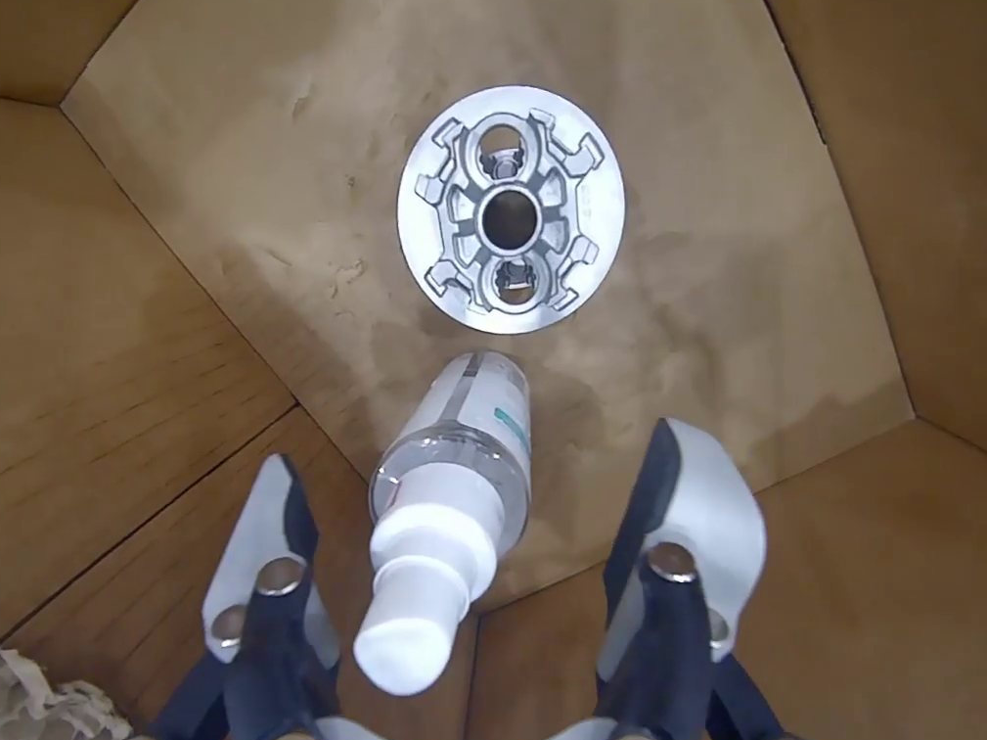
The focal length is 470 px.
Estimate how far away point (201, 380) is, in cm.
16.8
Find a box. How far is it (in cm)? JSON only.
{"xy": [22, 299], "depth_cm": 12.6}
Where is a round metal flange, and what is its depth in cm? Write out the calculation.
Position in the image: (509, 206)
Opposite edges: (511, 86), (511, 333)
Size in pixels = 333 - 86 = 247 px
Actual size ≈ 8.1 cm
Distance = focal length · actual size / size in pixels = 470 · 8.1 / 247 = 15.4 cm
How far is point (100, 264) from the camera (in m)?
0.154
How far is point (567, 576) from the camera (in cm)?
23.5
